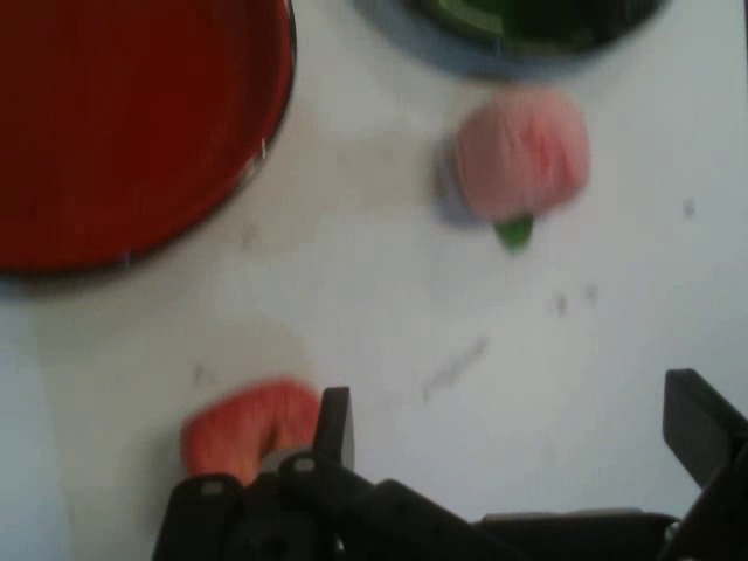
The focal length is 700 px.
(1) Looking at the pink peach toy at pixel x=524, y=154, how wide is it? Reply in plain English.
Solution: The true width of the pink peach toy at pixel x=524, y=154 is 7.5 cm.
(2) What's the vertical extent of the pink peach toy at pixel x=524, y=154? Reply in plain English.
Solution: The pink peach toy at pixel x=524, y=154 rises 6.5 cm from the table.
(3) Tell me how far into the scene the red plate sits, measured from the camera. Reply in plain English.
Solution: The distance between the lens and the red plate is 37.8 cm.
